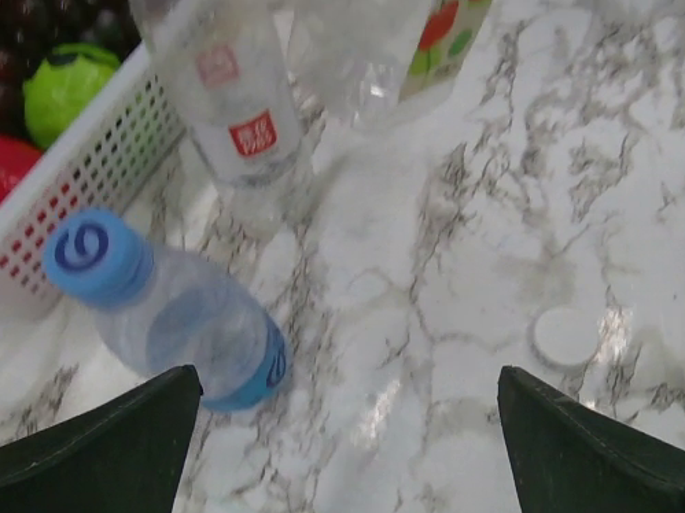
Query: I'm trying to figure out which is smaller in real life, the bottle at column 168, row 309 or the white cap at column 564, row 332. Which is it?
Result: the white cap
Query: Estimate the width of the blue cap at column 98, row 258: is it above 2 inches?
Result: no
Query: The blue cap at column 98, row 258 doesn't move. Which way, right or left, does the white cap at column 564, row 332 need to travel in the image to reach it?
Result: left
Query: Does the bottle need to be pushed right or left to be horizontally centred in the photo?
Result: right
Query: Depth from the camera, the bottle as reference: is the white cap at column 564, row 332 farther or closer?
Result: farther
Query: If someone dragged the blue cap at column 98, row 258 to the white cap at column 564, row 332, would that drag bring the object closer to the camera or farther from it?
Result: farther
